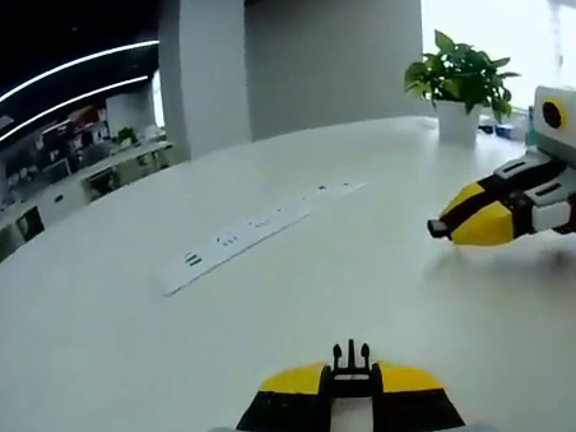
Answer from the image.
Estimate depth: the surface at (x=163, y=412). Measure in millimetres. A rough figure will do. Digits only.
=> 107
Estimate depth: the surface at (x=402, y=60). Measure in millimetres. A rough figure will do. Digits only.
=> 1938
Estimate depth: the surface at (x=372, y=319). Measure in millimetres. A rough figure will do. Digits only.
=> 149
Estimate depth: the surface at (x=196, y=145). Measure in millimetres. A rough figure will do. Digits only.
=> 2204
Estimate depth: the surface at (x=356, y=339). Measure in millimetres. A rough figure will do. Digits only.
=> 137
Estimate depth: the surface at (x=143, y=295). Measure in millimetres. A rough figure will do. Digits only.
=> 207
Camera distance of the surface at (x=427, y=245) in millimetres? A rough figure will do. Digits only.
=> 212
